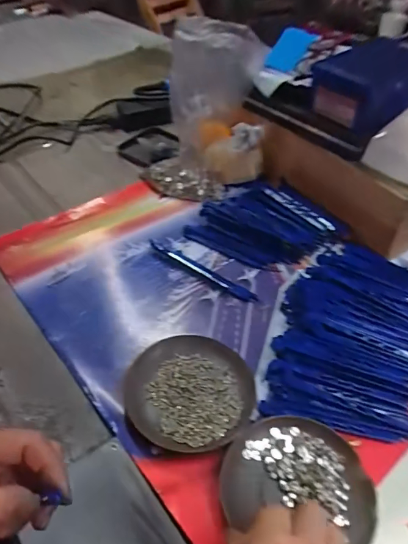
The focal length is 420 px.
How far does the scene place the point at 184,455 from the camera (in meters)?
0.35

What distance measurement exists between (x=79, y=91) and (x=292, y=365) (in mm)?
761

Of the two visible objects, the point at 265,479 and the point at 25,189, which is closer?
the point at 265,479

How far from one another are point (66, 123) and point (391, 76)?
21.63 inches

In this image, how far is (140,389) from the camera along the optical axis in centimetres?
38.9

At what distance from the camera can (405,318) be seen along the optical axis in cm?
44.1

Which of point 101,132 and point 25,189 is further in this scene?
point 101,132

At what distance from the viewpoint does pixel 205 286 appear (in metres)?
0.49

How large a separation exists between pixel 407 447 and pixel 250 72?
0.51 metres

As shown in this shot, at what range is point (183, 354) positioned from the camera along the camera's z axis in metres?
0.42

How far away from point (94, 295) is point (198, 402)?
181mm

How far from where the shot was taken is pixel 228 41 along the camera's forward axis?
52.6 centimetres

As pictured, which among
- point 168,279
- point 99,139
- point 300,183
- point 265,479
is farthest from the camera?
point 99,139

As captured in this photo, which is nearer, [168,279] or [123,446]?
[123,446]

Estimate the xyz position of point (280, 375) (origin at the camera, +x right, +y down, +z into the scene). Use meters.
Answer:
(0.072, 0.098, 0.395)

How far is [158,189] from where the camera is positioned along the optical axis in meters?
0.63

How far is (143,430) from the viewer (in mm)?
359

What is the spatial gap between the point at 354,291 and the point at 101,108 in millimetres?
574

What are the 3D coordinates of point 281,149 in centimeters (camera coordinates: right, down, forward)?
(10.6, -16.9, 57.4)

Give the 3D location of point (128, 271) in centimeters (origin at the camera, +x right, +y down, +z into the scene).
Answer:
(-9.4, 0.0, 51.8)

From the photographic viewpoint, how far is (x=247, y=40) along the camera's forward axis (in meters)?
0.52

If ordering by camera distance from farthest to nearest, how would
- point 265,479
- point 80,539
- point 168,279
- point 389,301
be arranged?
point 168,279 → point 389,301 → point 265,479 → point 80,539

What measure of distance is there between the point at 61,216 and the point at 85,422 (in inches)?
11.97
